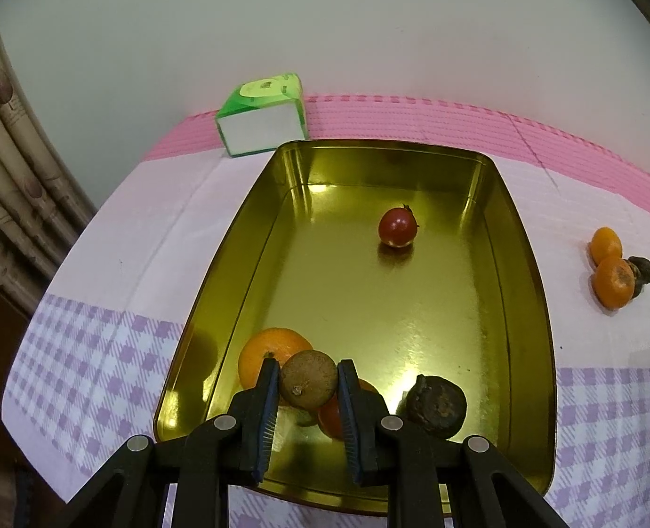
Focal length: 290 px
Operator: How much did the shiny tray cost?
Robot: Can't tell from the photo.
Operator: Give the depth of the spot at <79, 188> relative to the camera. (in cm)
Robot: 67.2cm.
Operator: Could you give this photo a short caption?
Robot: Robot gripper holding a round brown item over a gold tray
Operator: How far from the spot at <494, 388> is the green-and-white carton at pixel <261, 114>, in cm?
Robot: 32.7cm.
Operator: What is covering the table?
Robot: The table is covered with a cloth that has pink, white and purple checked sections.
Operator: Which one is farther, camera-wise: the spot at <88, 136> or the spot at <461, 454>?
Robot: The spot at <88, 136>.
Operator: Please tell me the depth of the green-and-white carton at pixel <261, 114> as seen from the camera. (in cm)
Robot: 28.6cm.
